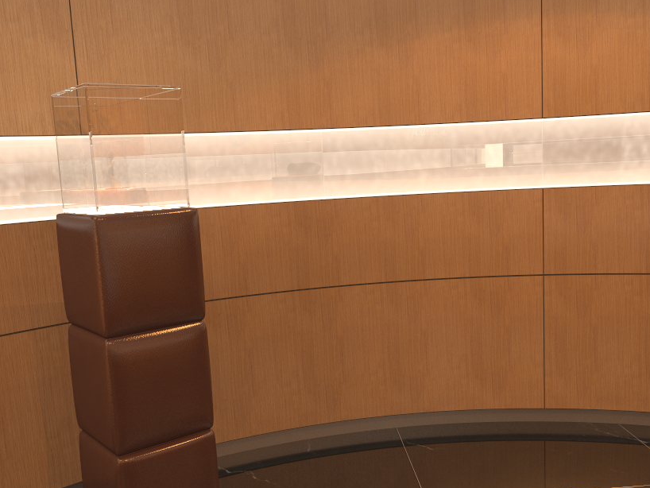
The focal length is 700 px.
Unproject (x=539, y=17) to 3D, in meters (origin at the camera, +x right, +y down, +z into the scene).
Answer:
(1.22, -1.28, 4.03)

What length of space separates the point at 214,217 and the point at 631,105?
7.93 ft

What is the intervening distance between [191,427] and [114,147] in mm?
1216

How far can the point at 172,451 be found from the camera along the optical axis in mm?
2943

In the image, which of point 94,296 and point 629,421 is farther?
point 629,421

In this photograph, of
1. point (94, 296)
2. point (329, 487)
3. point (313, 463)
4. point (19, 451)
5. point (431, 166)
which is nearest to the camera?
point (94, 296)

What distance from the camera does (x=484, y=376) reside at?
430cm

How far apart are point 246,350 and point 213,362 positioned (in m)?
0.20

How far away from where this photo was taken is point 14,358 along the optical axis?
334cm

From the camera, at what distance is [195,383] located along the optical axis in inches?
118

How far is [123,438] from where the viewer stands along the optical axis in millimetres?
2821

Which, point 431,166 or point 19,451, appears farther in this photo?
point 431,166

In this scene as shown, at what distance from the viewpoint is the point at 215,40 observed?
3.81 meters

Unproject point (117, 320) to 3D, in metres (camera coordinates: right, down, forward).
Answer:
(-0.82, 0.30, 2.78)

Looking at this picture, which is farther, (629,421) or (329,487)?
(629,421)

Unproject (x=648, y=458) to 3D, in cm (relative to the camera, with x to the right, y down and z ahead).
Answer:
(174, 115, 375)

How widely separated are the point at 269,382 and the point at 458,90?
6.65 feet

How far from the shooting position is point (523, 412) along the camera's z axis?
436 centimetres

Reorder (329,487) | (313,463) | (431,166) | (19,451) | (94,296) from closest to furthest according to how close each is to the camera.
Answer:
(94,296) < (19,451) < (329,487) < (313,463) < (431,166)

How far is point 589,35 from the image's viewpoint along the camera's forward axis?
3.99 metres

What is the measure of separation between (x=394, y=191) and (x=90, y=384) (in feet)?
6.77

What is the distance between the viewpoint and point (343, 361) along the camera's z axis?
13.8 feet

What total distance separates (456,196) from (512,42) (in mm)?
929
